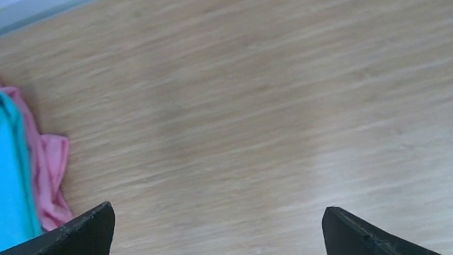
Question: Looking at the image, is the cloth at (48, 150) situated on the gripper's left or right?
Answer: The cloth at (48, 150)? left.

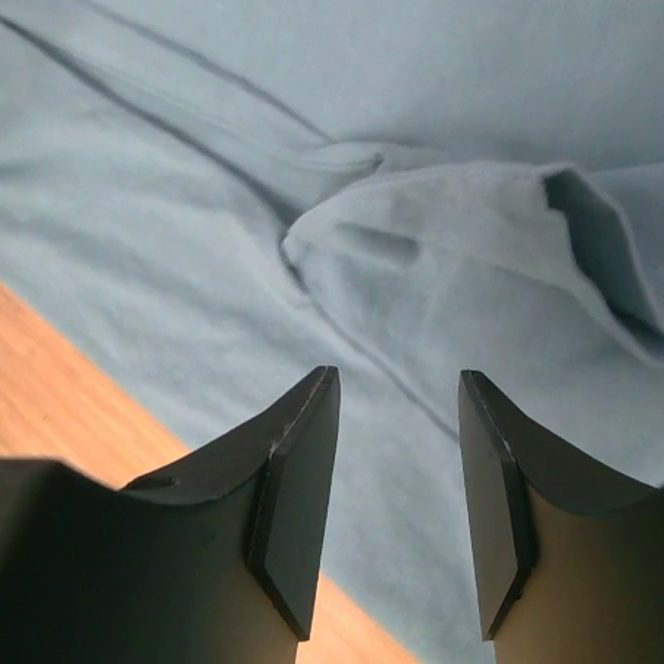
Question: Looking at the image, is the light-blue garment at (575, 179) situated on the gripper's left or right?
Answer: The light-blue garment at (575, 179)? right.

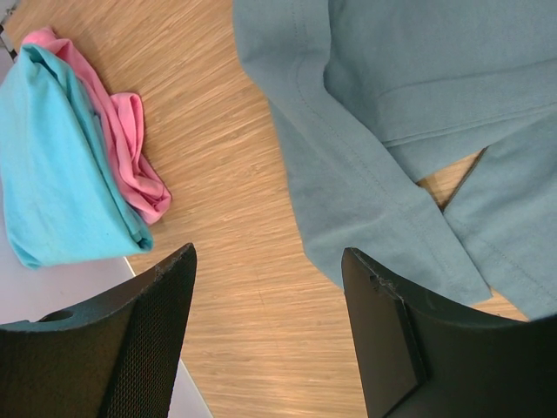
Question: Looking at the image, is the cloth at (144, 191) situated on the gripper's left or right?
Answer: The cloth at (144, 191)? left.

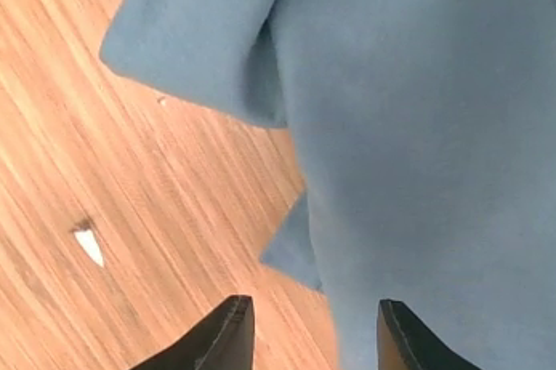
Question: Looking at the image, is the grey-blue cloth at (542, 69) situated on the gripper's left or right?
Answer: The grey-blue cloth at (542, 69)? right.

